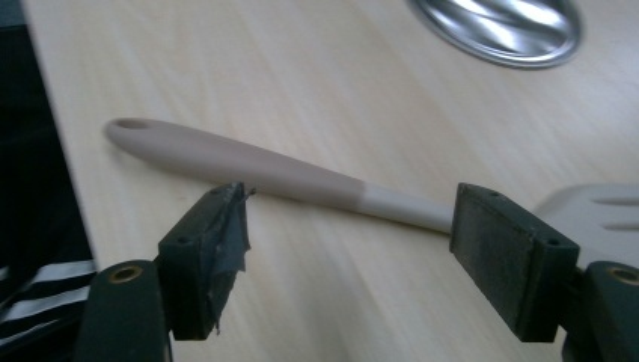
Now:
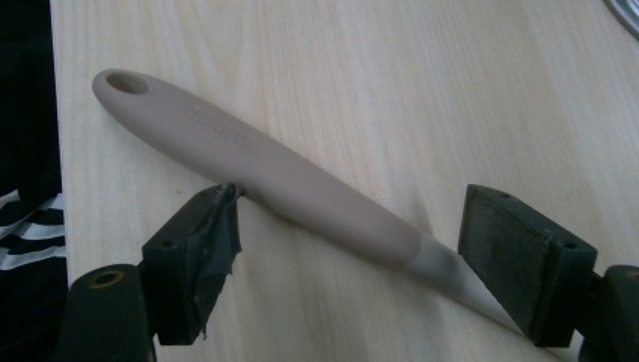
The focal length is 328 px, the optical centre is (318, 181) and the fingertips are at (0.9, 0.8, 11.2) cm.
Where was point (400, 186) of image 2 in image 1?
[342, 162]
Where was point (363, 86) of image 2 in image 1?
[299, 106]
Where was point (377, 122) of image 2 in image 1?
[314, 125]
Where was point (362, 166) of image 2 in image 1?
[312, 154]
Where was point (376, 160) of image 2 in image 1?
[322, 149]
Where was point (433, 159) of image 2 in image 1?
[359, 141]
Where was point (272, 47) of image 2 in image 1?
[227, 91]
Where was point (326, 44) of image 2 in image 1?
[265, 83]
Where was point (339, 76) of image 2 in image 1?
[280, 101]
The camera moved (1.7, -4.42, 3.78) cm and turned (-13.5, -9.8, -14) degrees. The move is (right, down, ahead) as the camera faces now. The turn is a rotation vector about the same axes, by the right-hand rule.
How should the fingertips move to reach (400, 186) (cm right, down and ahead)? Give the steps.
Match in image 1: (342, 162)
Lens distortion: small
Corrected for the turn = (342, 162) rotated by (13.5, 9.8, 14) degrees = (416, 95)
Shift in y = 95 - 186 = -91 px
Pixels from centre = 95 - 181 = -86 px
Depth = (focal length * move down - pixels from centre * move ahead) / shift = (328 * (-4.42) - (-86) * 3.78) / (-91) = (-1449.76 - (-325.08)) / (-91) = -1124.68 / (-91) = 12.4 cm
Right of the camera = (x - centre x) * depth / focal length = (400 - 318) * 12.4 / 328 = 3.1 cm
Down from the camera = (y - centre y) * depth / focal length = (186 - 181) * 12.4 / 328 = 0.2 cm
Offset = (right, down, depth) - fingertips = (3.1, 0.2, 12.4) - (0.9, 0.8, 11.2) = (2.2, -0.6, 1.2) cm
Between the fingers? maybe
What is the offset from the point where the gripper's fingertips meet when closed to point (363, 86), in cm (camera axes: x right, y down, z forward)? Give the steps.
Match in image 1: (299, 106)
Lens distortion: small
Corrected for the turn = (299, 106) rotated by (13.5, 9.8, 14) degrees = (387, 22)
Shift in y = 22 - 86 = -64 px
Pixels from centre = 22 - 181 = -159 px
Depth = (focal length * move down - pixels from centre * move ahead) / shift = (328 * (-4.42) - (-159) * 3.78) / (-64) = (-1449.76 - (-601.02)) / (-64) = -848.74 / (-64) = 13.3 cm
Right of the camera = (x - centre x) * depth / focal length = (363 - 318) * 13.3 / 328 = 1.8 cm
Down from the camera = (y - centre y) * depth / focal length = (86 - 181) * 13.3 / 328 = -3.9 cm
Offset = (right, down, depth) - fingertips = (1.8, -3.9, 13.3) - (0.9, 0.8, 11.2) = (0.9, -4.7, 2.1) cm
Between the fingers? no
